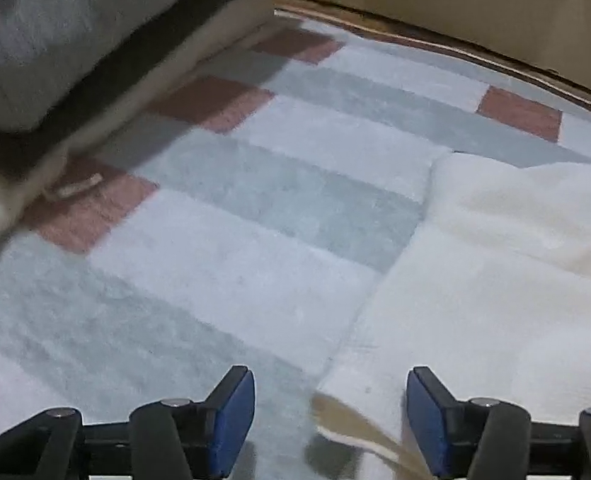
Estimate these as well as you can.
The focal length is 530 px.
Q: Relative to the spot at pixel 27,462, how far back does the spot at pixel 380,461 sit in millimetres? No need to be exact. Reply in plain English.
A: 75 millimetres behind.
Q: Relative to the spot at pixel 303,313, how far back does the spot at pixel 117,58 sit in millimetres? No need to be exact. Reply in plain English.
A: 62 millimetres behind.
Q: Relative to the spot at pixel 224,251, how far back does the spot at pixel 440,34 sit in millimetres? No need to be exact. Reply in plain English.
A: 252 millimetres behind.
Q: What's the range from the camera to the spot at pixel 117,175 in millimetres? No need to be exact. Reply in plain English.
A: It's 310 millimetres away.
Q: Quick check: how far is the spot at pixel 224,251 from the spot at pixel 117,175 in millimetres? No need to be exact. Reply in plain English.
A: Roughly 95 millimetres in a straight line.
